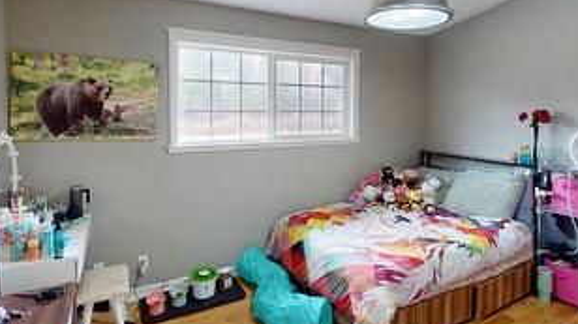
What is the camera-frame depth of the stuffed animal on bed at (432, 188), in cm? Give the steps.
Edges: (434, 175), (425, 205)
Real size across the line of sight ≈ 29.7 cm
Size in pixels = √((434 − 425)² + (205 − 175)²) = 31 px
Focal length ≈ 340 px
Distance = focal length × real size / size in pixels = 340 × 29.7 / 31 = 325.7 cm
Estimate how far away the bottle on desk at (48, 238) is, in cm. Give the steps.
Edges: (47, 211), (47, 259)
Real size across the line of sight ≈ 21.7 cm
Size in pixels = 259 − 211 = 48 px
Distance = focal length × real size / size in pixels = 340 × 21.7 / 48 = 153.7 cm
